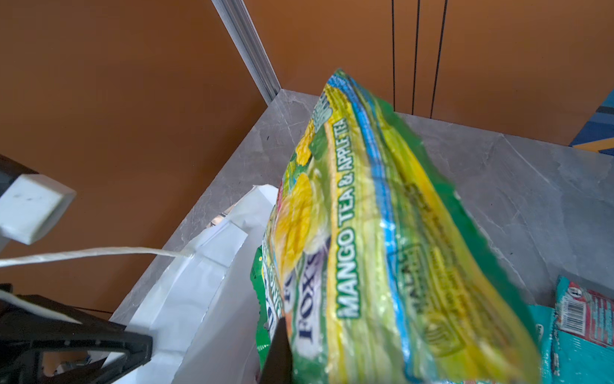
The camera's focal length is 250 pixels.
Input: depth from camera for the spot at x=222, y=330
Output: 9.2 in
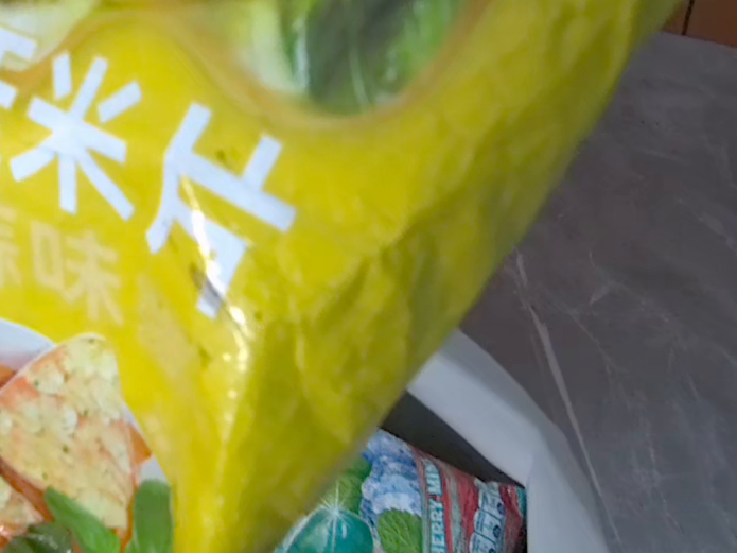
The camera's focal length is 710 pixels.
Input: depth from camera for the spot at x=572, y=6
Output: 3.0 in
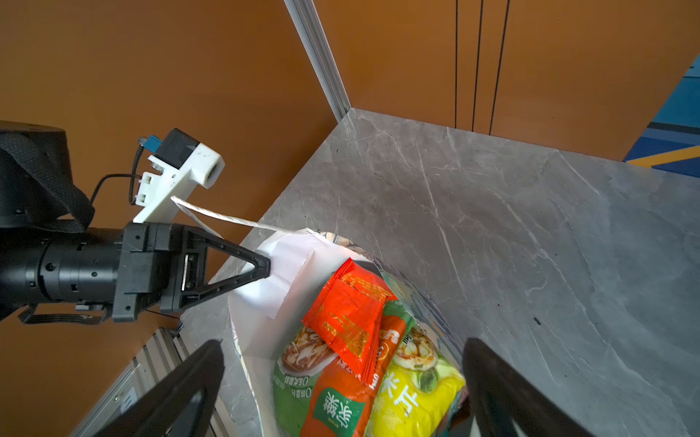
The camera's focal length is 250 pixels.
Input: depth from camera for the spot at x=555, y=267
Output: 14.3 in
